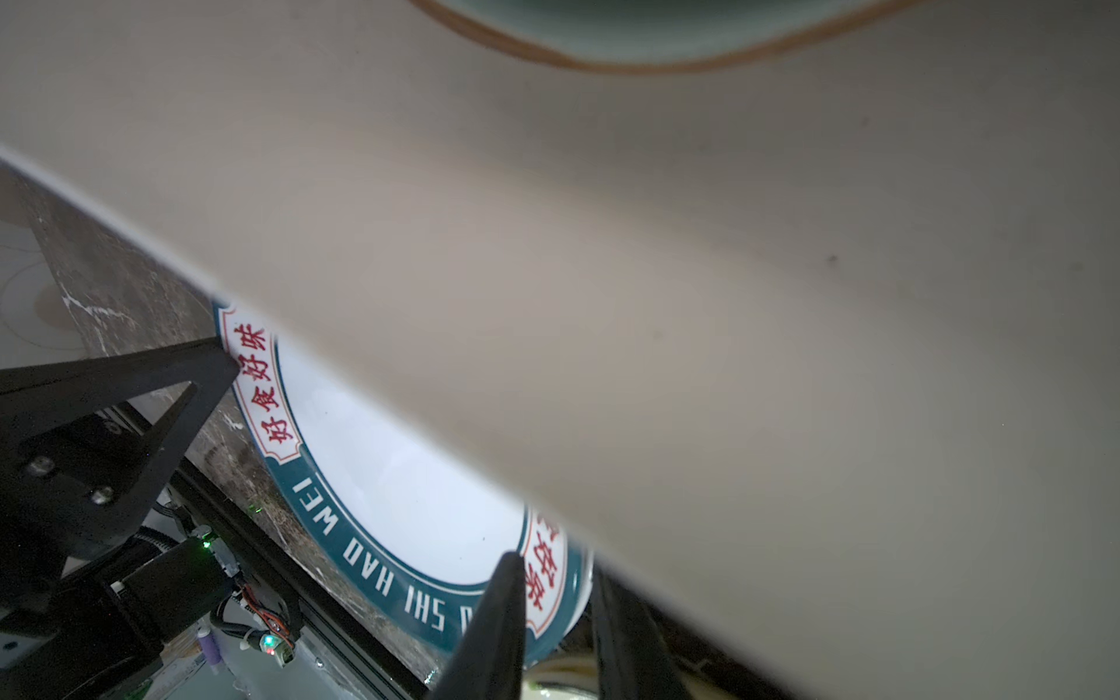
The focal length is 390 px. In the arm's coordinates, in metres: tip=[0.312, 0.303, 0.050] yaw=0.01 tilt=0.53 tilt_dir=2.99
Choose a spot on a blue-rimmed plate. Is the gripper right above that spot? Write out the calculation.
Blue-rimmed plate: pixel (410, 521)
Where the gripper would land: (609, 483)
Gap right in the picture ~ -0.096 m
Gap up in the picture ~ -0.059 m
Picture right, in the arm's axes = (cos(yaw), sin(yaw)) = (cos(0.01), sin(0.01)) = (1.000, 0.010)
Picture up, in the arm's axes = (-sin(yaw), cos(yaw)) = (-0.010, 1.000)
Move = gap right * picture right + gap up * picture up = -0.096 * (1.000, 0.010) + (-0.059) * (-0.010, 1.000) = (-0.095, -0.060) m
Target = tip + move = (0.312, 0.303) + (-0.095, -0.060) = (0.217, 0.243) m
Length of the move = sqrt((-0.095)**2 + (-0.060)**2) = 0.112 m
Lined up (within 0.02 m)? 0.112 >= 0.02, so no
